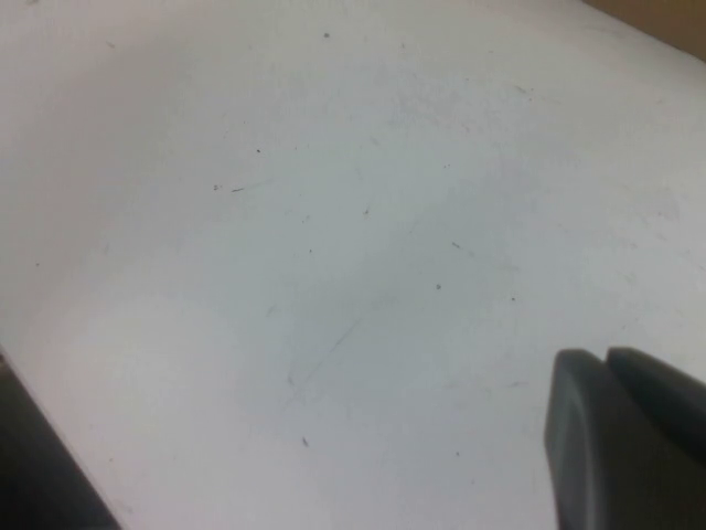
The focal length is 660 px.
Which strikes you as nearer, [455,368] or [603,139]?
[455,368]

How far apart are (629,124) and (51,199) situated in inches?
11.90

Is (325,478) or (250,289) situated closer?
(325,478)

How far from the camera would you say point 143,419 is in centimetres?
27.8

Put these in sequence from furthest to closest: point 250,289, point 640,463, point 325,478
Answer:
point 250,289, point 325,478, point 640,463

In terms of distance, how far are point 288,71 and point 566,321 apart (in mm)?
213

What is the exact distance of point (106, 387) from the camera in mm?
287

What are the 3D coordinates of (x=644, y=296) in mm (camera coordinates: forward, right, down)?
(293, 132, 11)

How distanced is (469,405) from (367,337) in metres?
0.05

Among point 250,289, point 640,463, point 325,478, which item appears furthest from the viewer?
point 250,289

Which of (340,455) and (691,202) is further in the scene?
(691,202)

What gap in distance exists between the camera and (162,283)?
0.31 m

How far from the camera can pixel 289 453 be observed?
26.6 centimetres

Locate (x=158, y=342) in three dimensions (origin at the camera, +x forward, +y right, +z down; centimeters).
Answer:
(29.8, -8.3, 3.1)

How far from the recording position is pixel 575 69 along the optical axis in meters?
0.37

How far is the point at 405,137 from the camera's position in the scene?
1.159ft

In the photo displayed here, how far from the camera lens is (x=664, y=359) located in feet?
0.91

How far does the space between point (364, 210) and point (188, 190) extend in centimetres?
9.3

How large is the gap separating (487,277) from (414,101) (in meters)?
0.12

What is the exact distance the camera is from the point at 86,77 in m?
0.40

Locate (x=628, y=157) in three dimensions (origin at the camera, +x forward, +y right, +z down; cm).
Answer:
(33.5, 14.3, -5.8)

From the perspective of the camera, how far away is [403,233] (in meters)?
0.32
